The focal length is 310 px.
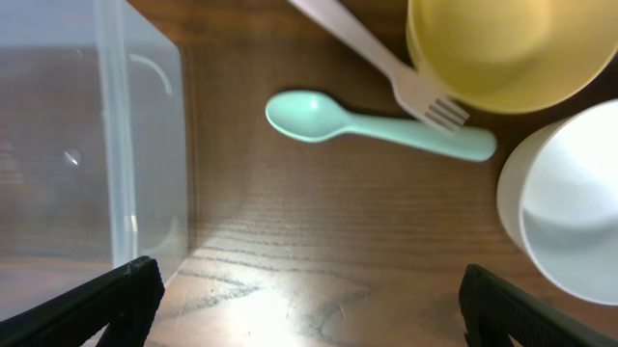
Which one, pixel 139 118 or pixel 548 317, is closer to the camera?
pixel 548 317

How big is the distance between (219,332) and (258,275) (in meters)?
0.06

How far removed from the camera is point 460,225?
0.23m

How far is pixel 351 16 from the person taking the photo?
21.5 centimetres

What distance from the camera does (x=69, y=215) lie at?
236mm

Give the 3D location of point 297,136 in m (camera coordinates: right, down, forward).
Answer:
(-0.006, -0.025, 0.217)

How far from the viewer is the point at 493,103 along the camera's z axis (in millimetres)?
181

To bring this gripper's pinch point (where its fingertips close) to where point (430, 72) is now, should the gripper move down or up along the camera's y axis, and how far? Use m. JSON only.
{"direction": "up", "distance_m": 0.095}

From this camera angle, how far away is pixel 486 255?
0.23 meters

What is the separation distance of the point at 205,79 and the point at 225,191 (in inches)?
3.22

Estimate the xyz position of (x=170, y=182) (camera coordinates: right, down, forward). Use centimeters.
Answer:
(-10.0, 0.8, 23.1)

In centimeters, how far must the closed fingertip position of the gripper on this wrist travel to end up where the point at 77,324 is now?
5.6

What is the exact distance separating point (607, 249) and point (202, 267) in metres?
0.29

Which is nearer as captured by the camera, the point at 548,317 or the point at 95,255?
the point at 548,317

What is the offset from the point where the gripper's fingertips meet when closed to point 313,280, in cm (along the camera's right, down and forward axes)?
(0.6, 4.6, 14.1)

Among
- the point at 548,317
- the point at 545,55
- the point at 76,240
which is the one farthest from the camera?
the point at 76,240

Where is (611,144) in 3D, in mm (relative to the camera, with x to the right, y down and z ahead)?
(209, -19, 213)

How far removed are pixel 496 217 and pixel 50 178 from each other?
0.33 metres

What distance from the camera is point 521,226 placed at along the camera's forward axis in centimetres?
18.0

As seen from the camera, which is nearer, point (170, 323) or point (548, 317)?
point (548, 317)

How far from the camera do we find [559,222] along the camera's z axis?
0.22m

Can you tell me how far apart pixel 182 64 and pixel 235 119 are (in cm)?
5.4

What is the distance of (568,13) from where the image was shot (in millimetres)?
196

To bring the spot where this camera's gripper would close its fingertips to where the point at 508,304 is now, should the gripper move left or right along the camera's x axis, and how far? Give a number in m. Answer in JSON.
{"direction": "right", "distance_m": 0.047}

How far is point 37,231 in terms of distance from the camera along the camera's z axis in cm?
23.8

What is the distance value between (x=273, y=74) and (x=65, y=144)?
16.3 centimetres

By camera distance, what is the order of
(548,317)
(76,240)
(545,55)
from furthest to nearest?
(76,240), (545,55), (548,317)
